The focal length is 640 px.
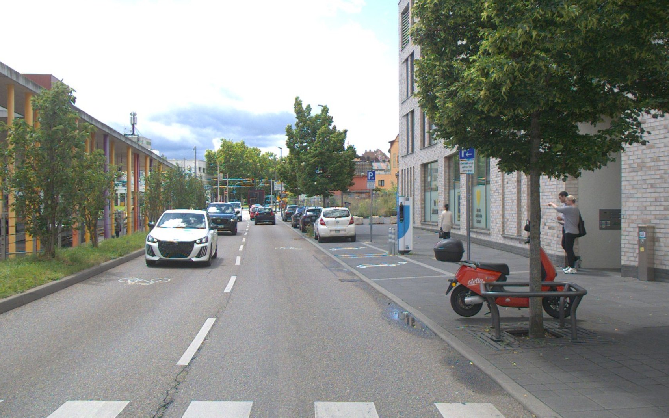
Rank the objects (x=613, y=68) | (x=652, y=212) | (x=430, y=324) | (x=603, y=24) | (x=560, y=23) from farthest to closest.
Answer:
(x=652, y=212)
(x=430, y=324)
(x=613, y=68)
(x=603, y=24)
(x=560, y=23)

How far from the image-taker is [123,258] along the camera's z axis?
55.9ft

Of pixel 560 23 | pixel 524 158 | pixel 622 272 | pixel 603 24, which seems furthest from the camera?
pixel 622 272

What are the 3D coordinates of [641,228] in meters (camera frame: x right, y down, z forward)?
(6.20, 0.38, 12.93)

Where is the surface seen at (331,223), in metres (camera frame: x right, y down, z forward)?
(-0.14, 0.60, 28.15)

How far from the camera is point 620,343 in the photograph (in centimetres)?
716

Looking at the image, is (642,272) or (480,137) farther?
(642,272)

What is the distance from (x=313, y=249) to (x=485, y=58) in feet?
56.4

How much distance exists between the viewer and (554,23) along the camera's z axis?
5.88 metres

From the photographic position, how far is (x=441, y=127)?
28.1ft

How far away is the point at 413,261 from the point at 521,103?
11428 mm

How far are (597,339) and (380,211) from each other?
160ft

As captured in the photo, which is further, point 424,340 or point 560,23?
point 424,340

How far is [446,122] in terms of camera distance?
25.9ft

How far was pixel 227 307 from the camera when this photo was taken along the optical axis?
33.6ft

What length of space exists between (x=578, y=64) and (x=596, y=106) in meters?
0.60

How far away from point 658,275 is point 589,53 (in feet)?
22.1

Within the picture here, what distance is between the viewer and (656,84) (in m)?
7.94

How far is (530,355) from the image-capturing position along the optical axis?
22.2 ft

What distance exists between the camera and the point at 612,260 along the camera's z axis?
15.5 meters

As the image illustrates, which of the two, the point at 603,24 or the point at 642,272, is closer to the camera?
the point at 603,24

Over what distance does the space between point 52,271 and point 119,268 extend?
3105 millimetres

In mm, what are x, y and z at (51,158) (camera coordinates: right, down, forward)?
(-6522, -1111, 14583)
